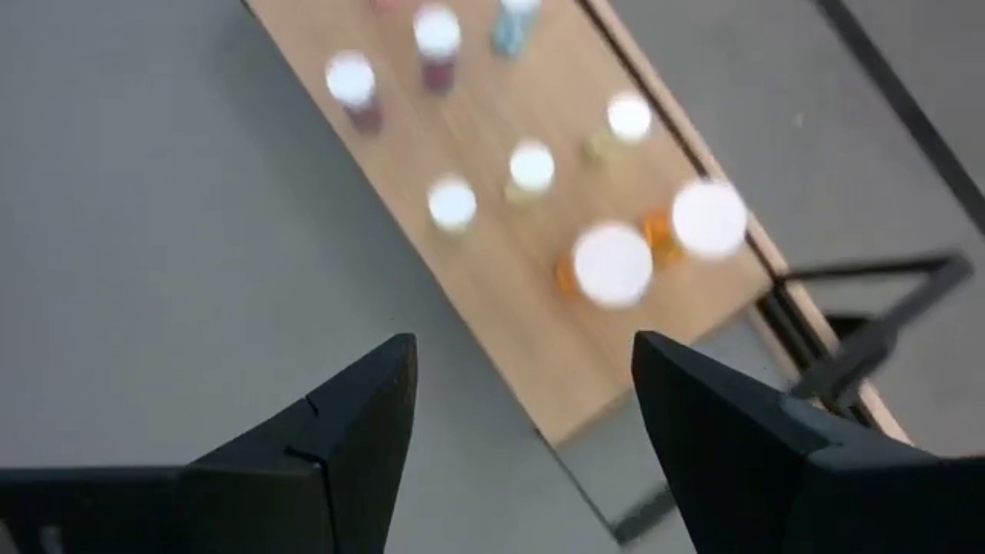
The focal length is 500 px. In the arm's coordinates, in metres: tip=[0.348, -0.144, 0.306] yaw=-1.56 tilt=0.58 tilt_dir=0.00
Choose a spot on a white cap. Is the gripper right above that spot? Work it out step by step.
White cap: pixel (613, 256)
Where the gripper would land: (501, 382)
Offset right in the picture ≈ 0.060 m
Offset up in the picture ≈ 0.067 m
Picture right, in the arm's axes = (cos(yaw), sin(yaw)) = (cos(-1.56), sin(-1.56)) = (0.011, -1.000)
Picture up, in the arm's axes = (-sin(yaw), cos(yaw)) = (1.000, 0.011)
Move = offset right · picture right + offset up · picture up = 0.060 · (0.011, -1.000) + 0.067 · (1.000, 0.011) = (0.068, -0.059) m
Goal = tip + move = (0.348, -0.144) + (0.068, -0.059) = (0.416, -0.203) m
Length of the move = √(0.068² + (-0.059)²) = 0.090 m
Lined up (within 0.02 m)? 0.090 ≥ 0.02, so no
